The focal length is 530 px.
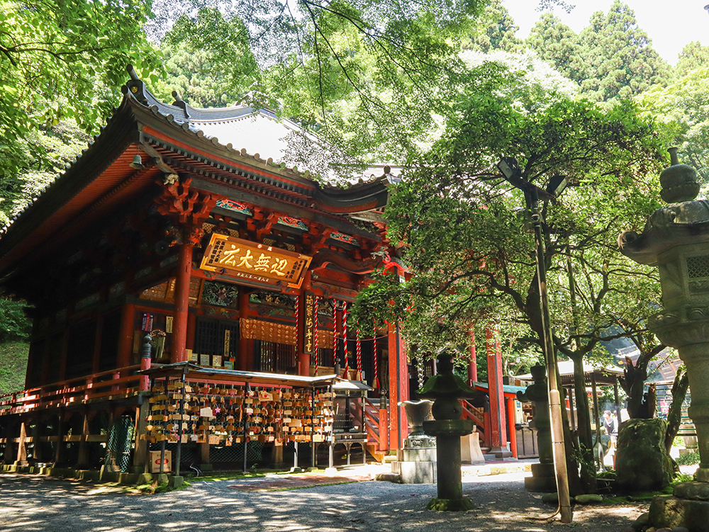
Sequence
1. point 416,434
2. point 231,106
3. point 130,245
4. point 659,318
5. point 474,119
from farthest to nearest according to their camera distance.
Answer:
point 231,106, point 130,245, point 416,434, point 474,119, point 659,318

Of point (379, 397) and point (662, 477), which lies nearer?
point (662, 477)

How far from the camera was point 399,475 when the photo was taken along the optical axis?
9266mm

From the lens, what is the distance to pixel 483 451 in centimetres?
1415

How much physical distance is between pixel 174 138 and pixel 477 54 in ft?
22.9

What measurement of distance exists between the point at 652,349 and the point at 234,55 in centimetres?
688

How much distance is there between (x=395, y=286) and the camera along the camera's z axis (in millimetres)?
7375

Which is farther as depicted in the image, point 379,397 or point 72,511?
point 379,397

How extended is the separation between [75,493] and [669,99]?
20.4m

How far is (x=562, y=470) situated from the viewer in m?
5.48

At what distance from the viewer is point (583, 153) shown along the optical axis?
6520mm

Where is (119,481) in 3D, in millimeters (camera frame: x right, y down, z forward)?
(-3949, 3622, 8914)

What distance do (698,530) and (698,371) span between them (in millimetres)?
1386

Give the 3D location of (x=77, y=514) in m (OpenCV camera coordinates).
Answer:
(-3.32, 2.99, 6.37)

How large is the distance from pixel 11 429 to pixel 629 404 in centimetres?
1529

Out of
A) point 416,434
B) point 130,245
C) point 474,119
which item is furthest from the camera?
point 130,245

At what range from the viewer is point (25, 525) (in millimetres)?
5766

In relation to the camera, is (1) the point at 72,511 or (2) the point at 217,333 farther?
(2) the point at 217,333

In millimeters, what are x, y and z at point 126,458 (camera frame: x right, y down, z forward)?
(-4092, 3462, 9523)

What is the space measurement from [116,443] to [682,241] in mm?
9463

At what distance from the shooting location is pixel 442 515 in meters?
6.07

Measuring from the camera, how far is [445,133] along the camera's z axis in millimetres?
6848

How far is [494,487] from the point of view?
8.63m
